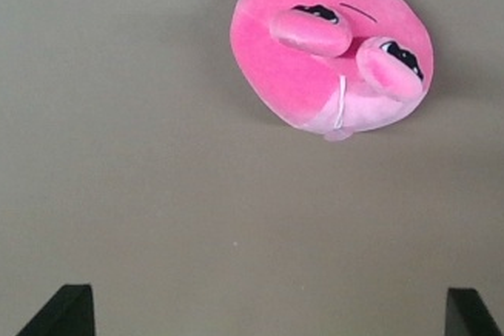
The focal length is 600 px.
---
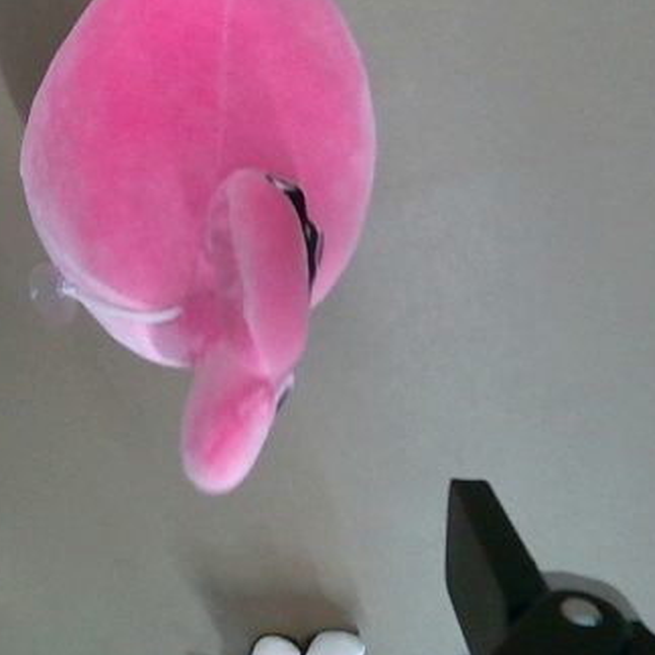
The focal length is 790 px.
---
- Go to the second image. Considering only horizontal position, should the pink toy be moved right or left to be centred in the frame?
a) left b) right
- b)
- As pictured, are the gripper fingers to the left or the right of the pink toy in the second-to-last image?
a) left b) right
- a)
